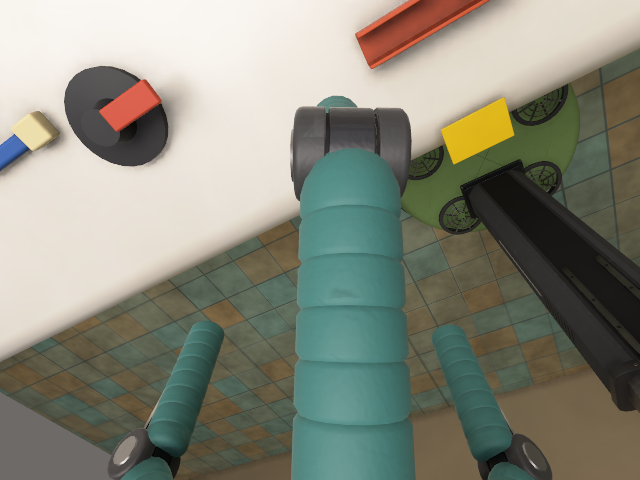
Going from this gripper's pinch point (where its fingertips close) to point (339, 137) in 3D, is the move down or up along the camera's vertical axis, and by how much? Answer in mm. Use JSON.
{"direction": "up", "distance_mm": 28}

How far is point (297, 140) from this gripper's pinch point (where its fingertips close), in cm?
8.9

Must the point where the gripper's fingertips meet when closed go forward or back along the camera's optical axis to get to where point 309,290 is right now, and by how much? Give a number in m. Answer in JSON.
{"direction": "back", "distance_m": 0.090}

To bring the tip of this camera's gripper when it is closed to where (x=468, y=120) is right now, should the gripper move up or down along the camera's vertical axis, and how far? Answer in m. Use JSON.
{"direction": "up", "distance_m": 0.126}

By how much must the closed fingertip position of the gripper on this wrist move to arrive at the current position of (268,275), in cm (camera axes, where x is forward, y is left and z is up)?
(139.4, 23.1, -14.3)

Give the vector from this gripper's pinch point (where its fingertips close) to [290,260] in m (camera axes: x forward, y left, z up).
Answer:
(1.347, 0.130, -0.074)

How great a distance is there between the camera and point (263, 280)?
5.053 feet

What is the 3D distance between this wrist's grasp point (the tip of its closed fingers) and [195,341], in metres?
0.057

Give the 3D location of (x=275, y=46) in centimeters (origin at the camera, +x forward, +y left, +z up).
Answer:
(29.3, 3.8, 16.5)

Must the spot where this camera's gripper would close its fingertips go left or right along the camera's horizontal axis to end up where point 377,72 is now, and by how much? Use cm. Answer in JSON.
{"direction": "right", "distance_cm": 4.7}

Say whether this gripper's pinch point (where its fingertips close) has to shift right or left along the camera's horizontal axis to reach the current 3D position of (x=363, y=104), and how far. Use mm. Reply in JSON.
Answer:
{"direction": "right", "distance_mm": 36}

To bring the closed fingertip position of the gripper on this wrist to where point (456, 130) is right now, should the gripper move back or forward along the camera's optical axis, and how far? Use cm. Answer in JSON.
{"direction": "forward", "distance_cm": 19.8}

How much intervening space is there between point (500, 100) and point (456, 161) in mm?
64

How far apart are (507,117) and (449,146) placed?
55 millimetres

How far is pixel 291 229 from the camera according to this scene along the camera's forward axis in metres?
1.392

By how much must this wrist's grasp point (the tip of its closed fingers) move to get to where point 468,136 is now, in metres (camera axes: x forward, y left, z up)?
(0.201, -0.139, 0.113)

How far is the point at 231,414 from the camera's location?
213.4 centimetres

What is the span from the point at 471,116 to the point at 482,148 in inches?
1.39

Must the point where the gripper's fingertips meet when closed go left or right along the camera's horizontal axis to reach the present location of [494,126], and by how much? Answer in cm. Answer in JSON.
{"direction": "right", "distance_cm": 16.1}

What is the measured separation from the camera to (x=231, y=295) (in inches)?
62.68
